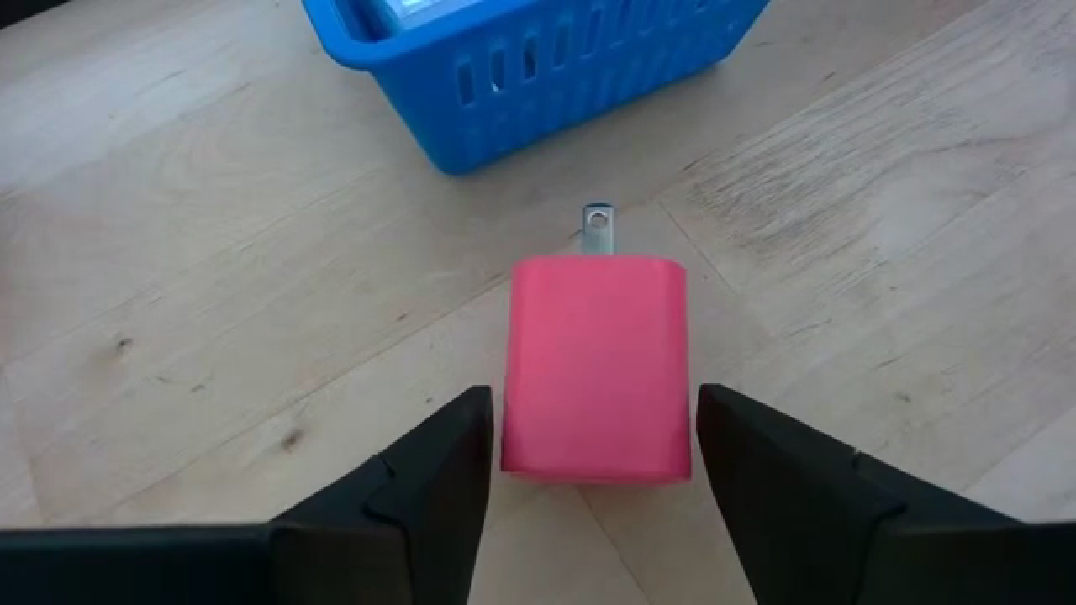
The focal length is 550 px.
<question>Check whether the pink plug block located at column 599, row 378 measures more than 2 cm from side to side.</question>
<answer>Yes.</answer>
